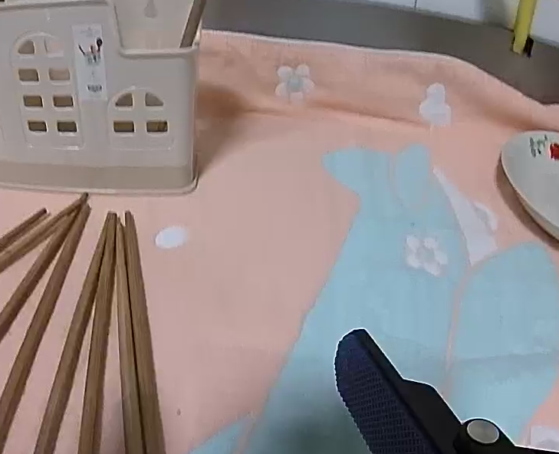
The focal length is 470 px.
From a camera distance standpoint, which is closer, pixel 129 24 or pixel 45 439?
pixel 45 439

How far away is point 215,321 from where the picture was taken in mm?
249

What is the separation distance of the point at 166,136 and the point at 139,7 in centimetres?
9.6

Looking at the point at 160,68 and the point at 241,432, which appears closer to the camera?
the point at 241,432

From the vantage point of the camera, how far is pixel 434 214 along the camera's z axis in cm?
35.6

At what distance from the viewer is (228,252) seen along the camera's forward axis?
29.4 centimetres

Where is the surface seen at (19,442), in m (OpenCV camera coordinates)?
(-0.109, 0.099, 0.172)

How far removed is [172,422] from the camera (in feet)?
0.651

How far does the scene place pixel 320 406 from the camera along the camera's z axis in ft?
0.711

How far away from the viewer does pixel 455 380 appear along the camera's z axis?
0.779 ft

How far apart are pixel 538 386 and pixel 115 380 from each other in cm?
23.5

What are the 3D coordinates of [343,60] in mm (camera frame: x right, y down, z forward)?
(66, -152, 421)

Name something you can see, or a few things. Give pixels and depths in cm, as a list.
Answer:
- cream utensil holder [68,91]: 27.1 cm
- peach towel [267,176]: 36.7 cm

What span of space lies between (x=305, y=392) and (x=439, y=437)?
0.149 meters

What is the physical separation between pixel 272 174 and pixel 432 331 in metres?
0.175

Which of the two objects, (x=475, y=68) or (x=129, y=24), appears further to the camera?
(x=475, y=68)

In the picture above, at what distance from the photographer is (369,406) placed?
10.2cm

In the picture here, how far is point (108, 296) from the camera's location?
245mm
